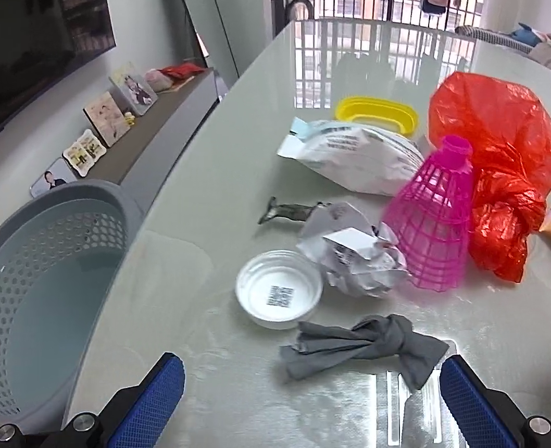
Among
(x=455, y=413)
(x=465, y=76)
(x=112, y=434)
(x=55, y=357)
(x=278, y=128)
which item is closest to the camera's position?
(x=112, y=434)

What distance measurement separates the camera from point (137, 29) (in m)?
1.280

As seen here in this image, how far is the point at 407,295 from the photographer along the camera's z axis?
149 millimetres

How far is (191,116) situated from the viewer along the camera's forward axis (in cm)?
142.7

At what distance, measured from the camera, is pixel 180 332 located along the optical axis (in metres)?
0.146

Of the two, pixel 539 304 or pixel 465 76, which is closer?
pixel 539 304

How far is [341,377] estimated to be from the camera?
12.3 centimetres

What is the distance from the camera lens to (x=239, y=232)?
0.626 feet

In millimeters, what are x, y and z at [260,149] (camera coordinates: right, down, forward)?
(-13, -61, 257)

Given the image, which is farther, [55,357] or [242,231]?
[55,357]

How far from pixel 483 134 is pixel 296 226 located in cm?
13.4

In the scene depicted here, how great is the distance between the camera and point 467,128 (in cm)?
17.2

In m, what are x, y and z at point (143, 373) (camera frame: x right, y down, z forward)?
(-0.065, 0.068, 0.131)

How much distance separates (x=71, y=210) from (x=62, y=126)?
35.03 inches

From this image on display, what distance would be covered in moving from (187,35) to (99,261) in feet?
5.784

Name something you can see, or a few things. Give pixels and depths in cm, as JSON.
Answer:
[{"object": "red plastic bag", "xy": [495, 142], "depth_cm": 15.6}, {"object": "knotted grey cloth", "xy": [360, 346], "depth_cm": 12.2}, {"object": "grey perforated basket", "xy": [37, 283], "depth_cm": 31.9}, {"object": "white pouch", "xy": [354, 158], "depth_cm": 18.7}, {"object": "white lid", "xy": [279, 294], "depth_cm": 15.4}, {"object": "yellow dish", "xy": [375, 111], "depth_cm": 27.7}]

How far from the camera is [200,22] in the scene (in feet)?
5.308

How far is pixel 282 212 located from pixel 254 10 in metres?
2.173
